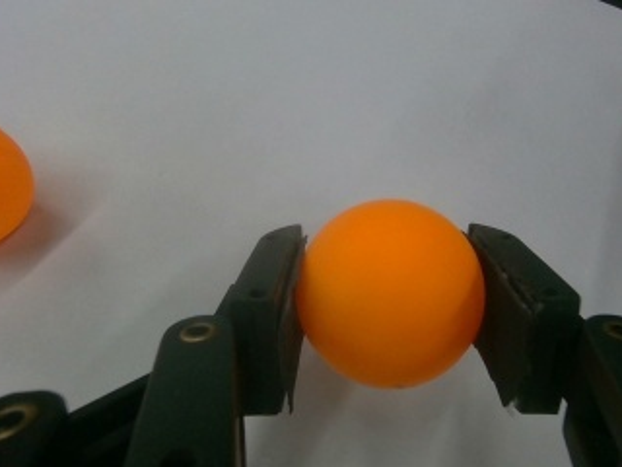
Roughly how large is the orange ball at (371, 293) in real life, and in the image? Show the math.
Real size ≈ 3.3 cm
Opposite edges: (296, 293), (483, 293)
Apparent size = 483 − 296 = 187 px
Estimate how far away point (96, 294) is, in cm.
12.5
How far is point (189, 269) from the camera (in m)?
0.133
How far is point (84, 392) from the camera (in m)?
0.111
